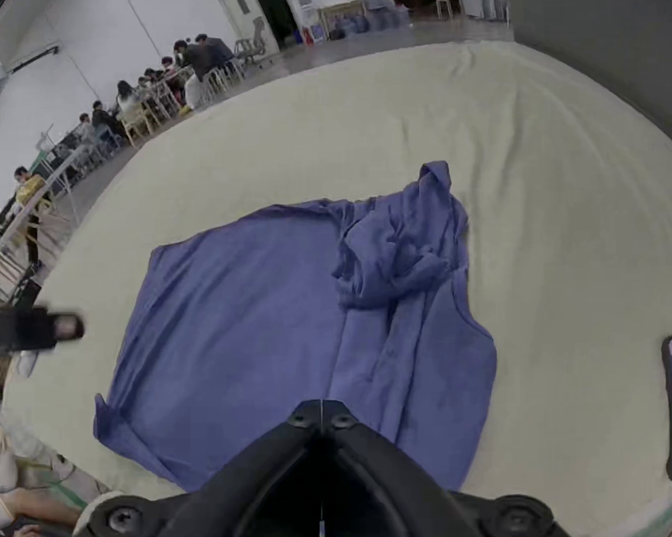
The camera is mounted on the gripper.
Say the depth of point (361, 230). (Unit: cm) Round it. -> About 32 cm
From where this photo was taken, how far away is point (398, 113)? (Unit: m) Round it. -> About 0.54 m
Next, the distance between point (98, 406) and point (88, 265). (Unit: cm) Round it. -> About 52 cm
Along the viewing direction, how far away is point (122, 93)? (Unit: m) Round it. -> About 3.40 m
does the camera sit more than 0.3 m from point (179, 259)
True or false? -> True
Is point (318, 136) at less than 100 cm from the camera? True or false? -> True
